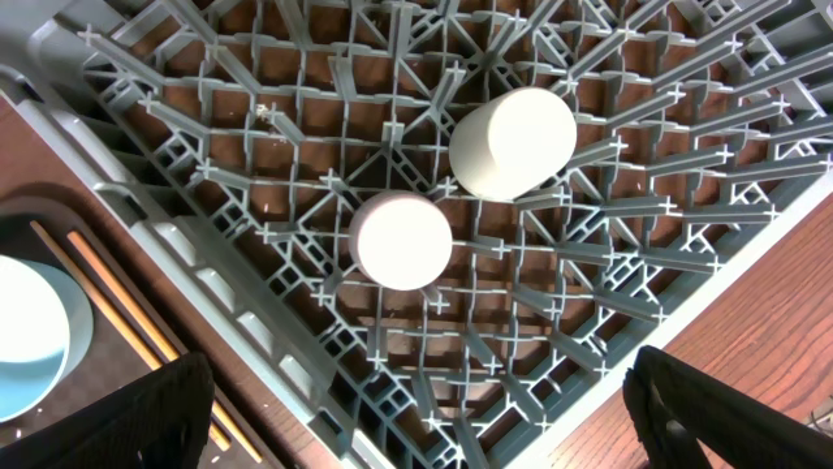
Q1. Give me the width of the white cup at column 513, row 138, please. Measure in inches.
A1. roughly 2.3 in

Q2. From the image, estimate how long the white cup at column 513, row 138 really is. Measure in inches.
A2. roughly 3.5 in

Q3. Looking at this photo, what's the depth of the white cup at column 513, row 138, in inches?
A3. roughly 10.2 in

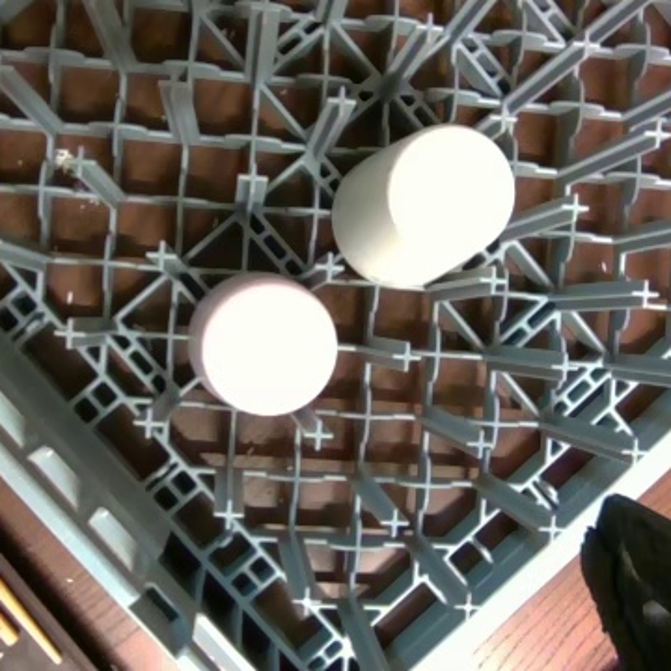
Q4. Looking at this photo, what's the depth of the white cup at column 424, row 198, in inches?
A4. roughly 10.1 in

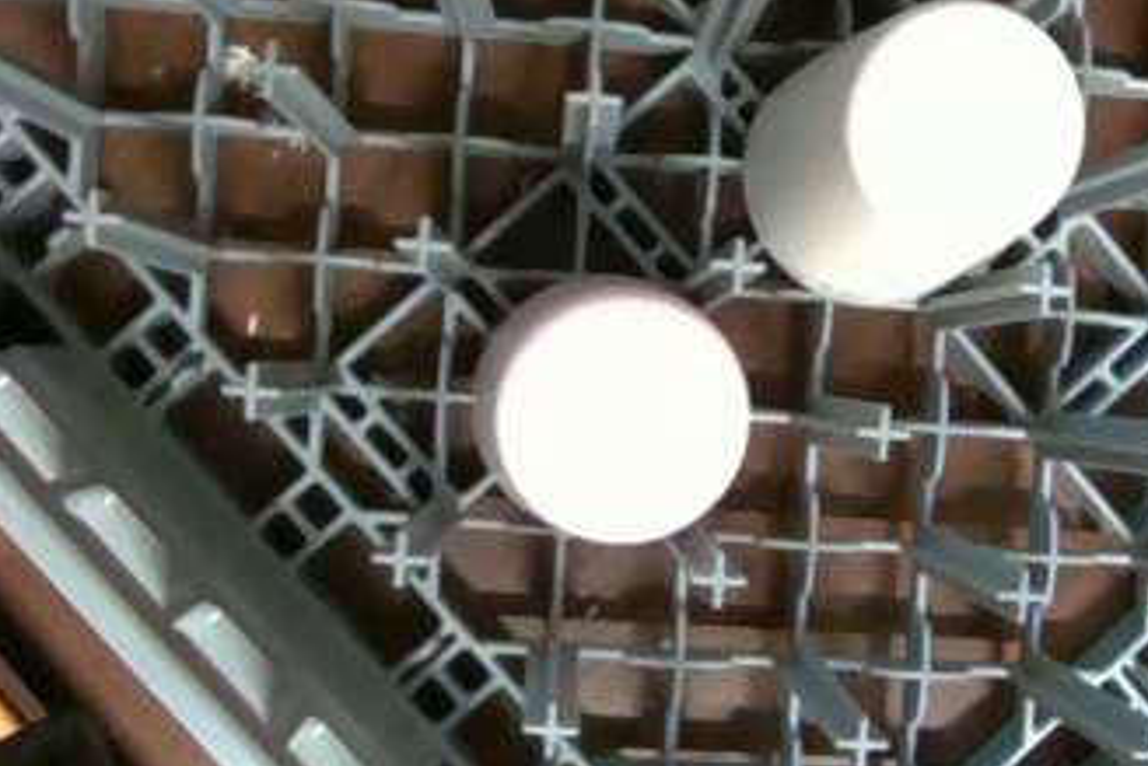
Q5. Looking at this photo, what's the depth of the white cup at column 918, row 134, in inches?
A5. roughly 10.2 in

